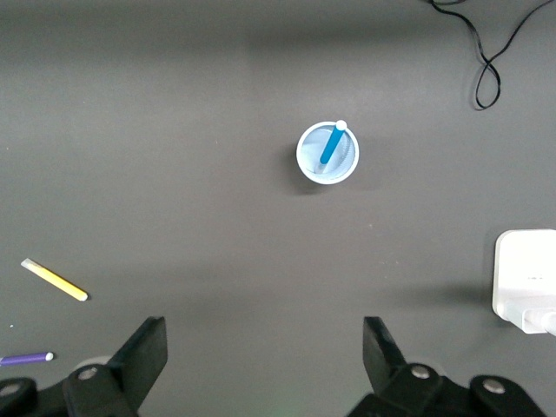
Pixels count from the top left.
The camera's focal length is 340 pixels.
**Question:** distance from camera to the blue marker at pixel [332, 145]?
**Answer:** The estimated depth of the blue marker at pixel [332, 145] from the camera is 49.9 cm.

**Question:** distance from camera to the surface at [145, 187]?
**Answer:** The estimated depth of the surface at [145, 187] from the camera is 60.0 cm.

**Question:** distance from camera to the surface at [182, 261]?
**Answer:** The estimated depth of the surface at [182, 261] from the camera is 62.0 cm.

**Question:** distance from camera to the surface at [92, 91]?
**Answer:** The estimated depth of the surface at [92, 91] from the camera is 57.5 cm.

